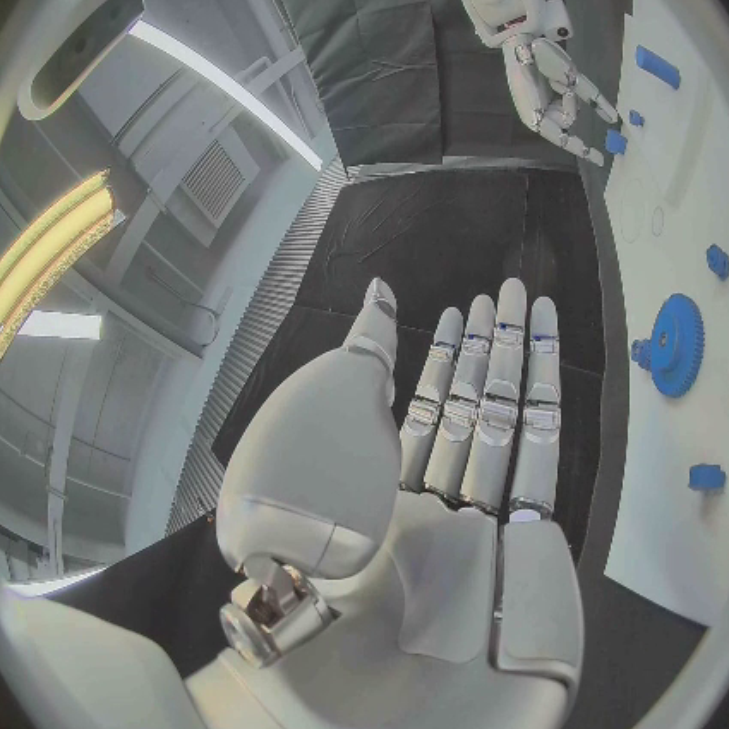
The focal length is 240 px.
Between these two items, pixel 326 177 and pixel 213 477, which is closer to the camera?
pixel 213 477

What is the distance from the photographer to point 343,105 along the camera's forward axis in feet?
3.159

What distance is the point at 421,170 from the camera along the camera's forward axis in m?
1.119

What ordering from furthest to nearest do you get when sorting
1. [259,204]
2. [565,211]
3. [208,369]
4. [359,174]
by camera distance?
[259,204] → [208,369] → [359,174] → [565,211]

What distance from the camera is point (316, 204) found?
1656 mm

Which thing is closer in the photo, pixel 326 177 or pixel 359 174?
pixel 359 174

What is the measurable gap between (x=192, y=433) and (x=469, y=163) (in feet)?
7.621

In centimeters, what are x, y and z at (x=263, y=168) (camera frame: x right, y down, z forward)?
(-108.4, -163.5, 200.3)

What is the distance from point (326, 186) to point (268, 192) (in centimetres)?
81.7

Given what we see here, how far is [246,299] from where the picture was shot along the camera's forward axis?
1.709 meters

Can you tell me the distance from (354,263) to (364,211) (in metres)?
0.305

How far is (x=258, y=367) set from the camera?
122.2cm

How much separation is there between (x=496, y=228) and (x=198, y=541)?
146.0 cm

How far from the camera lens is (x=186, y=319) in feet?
6.189

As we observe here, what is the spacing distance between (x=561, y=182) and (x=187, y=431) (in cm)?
269.1

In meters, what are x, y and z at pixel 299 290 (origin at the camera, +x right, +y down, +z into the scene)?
(-0.378, -0.341, 1.296)

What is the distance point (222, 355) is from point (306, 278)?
0.902 meters

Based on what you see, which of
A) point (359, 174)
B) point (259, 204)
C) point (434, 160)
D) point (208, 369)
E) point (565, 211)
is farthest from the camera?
point (259, 204)

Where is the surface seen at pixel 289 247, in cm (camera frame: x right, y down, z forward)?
(-57.9, -70.7, 164.3)

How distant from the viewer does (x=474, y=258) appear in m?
0.813

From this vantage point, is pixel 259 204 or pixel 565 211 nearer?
pixel 565 211

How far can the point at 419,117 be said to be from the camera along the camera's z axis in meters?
0.874

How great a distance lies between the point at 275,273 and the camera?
161.5cm
